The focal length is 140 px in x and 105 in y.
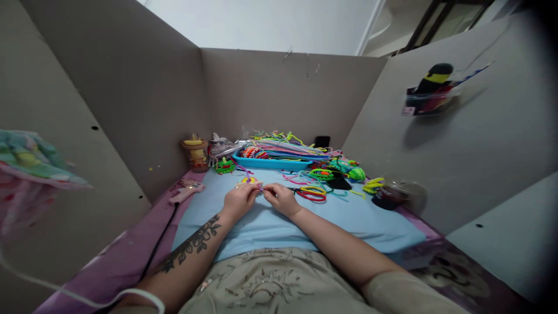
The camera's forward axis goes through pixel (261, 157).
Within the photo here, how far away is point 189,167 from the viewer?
574mm

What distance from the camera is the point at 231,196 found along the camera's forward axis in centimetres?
34.7

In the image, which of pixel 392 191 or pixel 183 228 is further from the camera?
pixel 392 191

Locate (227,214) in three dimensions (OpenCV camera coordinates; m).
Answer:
(-0.079, 0.178, 0.320)

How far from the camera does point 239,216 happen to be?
33.1cm

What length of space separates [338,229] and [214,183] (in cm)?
40.3

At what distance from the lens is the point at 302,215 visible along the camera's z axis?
1.103ft

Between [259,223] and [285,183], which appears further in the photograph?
[285,183]

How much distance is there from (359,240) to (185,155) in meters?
0.609

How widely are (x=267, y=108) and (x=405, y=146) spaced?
60.1 cm

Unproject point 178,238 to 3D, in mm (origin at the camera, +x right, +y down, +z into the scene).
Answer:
(-192, 250, 317)

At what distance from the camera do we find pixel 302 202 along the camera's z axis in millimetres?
451

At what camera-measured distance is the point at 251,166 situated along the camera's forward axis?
0.632m

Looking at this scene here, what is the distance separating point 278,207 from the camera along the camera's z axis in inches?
13.62

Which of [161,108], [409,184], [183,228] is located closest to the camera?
[183,228]

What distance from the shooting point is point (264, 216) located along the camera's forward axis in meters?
0.374

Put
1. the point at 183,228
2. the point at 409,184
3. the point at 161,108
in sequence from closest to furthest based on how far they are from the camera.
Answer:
the point at 183,228 < the point at 409,184 < the point at 161,108

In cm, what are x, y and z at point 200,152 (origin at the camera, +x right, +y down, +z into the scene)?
(-23.2, -2.4, 52.2)

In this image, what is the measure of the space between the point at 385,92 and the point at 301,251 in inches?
31.35

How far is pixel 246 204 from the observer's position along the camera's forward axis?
1.107ft

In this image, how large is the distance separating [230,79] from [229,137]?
1.215 feet

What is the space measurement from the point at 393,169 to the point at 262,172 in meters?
0.491
